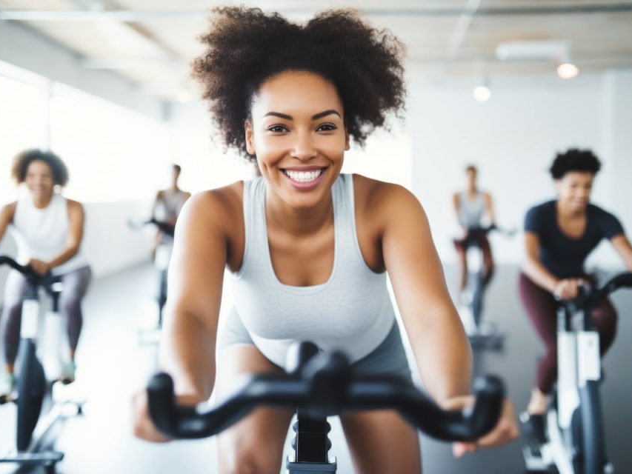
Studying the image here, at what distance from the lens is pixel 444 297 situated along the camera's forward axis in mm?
1185

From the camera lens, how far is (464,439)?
722 mm

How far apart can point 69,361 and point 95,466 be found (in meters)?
0.91

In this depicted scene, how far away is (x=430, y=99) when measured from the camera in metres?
10.7

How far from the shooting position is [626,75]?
9630 millimetres

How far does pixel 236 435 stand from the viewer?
1.18 m

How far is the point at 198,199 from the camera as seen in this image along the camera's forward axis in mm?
1333

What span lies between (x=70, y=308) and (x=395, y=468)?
276cm

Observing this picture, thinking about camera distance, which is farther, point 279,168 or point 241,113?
point 241,113

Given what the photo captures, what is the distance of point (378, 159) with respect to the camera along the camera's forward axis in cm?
1221

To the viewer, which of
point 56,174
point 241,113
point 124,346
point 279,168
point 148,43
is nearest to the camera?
point 279,168

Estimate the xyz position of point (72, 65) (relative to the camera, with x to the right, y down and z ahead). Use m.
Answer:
(-2.99, -2.11, 7.57)

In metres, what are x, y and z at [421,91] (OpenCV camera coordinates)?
(1.84, -2.55, 10.82)

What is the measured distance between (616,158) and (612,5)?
15.2 feet

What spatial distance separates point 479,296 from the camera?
515 cm

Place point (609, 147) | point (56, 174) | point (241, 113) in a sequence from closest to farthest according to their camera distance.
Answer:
point (241, 113) < point (56, 174) < point (609, 147)

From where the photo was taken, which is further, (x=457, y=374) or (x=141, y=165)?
(x=141, y=165)

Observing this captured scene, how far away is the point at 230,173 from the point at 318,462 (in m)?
11.5

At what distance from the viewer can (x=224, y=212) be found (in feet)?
4.36

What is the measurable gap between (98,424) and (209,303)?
2384 mm

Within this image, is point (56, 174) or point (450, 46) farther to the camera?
point (450, 46)

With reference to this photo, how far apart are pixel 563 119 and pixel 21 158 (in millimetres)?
9415

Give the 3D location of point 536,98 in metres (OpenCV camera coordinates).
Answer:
(3.81, -2.40, 10.68)
